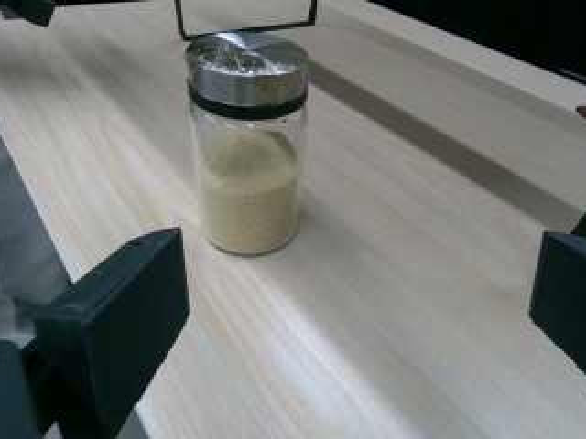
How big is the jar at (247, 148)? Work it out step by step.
Actual span ≈ 14.1 cm
Edges: (247, 33), (247, 253)
Span in the image = 253 - 33 = 220 px
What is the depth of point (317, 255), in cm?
28.5
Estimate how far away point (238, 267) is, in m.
0.267
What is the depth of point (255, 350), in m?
0.224
